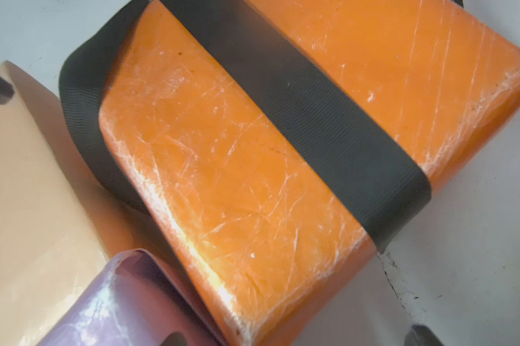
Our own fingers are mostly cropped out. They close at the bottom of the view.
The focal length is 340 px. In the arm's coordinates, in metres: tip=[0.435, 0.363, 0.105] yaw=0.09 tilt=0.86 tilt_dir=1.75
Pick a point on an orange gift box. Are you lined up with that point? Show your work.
Orange gift box: pixel (272, 246)
Where the gripper would land, going straight down: (269, 341)
Gap right in the picture ≈ 0.001 m
Gap up in the picture ≈ 0.025 m
Picture right, in the arm's axes = (cos(yaw), sin(yaw)) = (cos(0.09), sin(0.09)) = (0.996, 0.090)
Picture up, in the arm's axes = (-sin(yaw), cos(yaw)) = (-0.090, 0.996)
Move = gap right × picture right + gap up × picture up = 0.001 × (0.996, 0.090) + 0.025 × (-0.090, 0.996) = (-0.001, 0.025) m
New position = tip + move = (0.435, 0.363) + (-0.001, 0.025) = (0.434, 0.388) m
Length of the move = √((-0.001)² + 0.025²) = 0.025 m
Lined up (within 0.02 m)? 0.025 ≥ 0.02, so no
